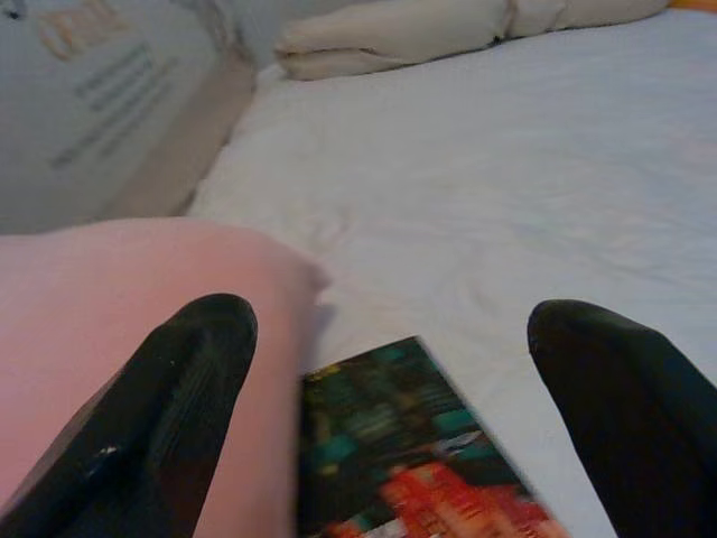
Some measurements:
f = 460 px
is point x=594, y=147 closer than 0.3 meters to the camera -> No.
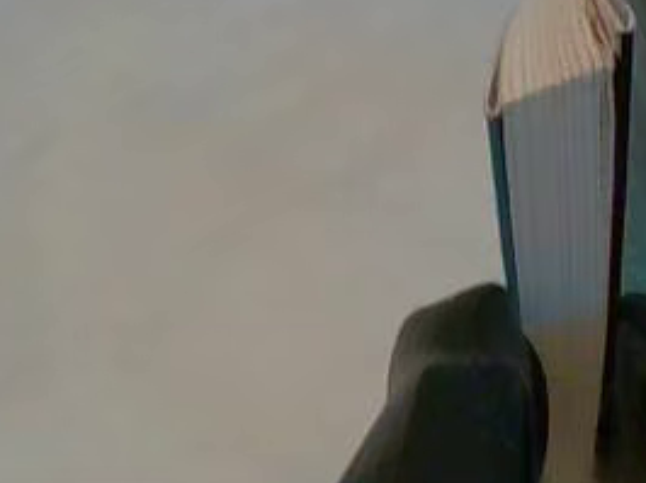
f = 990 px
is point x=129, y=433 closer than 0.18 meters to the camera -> No.
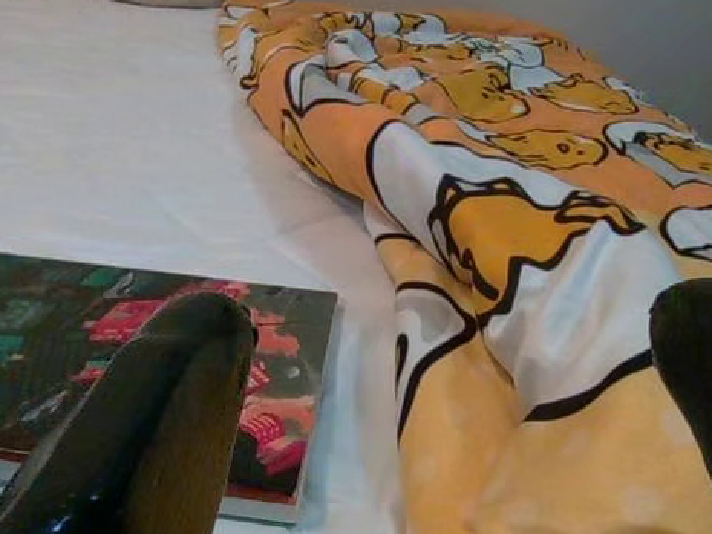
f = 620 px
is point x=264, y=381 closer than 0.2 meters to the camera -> No.
